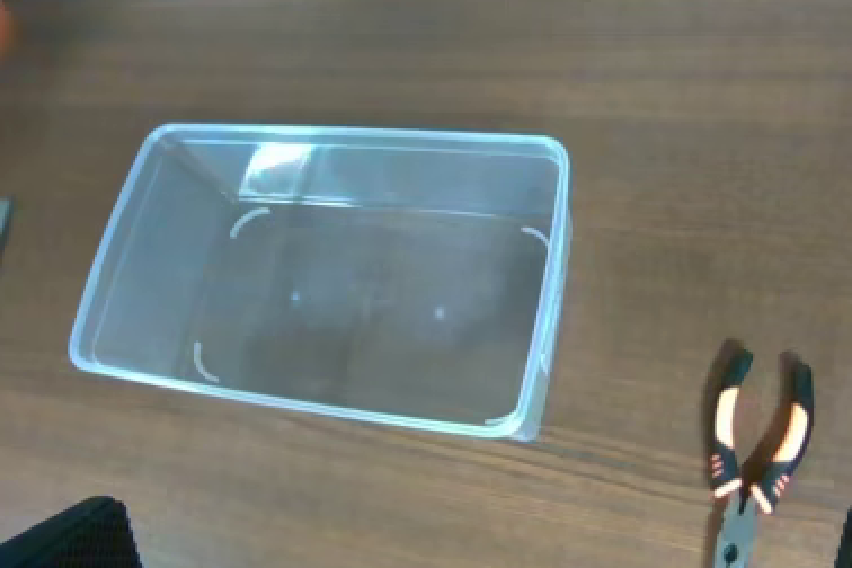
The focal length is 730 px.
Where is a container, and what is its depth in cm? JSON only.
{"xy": [327, 271], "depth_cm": 57.2}
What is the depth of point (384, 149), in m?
0.51
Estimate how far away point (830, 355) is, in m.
0.46
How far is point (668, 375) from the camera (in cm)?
47.9
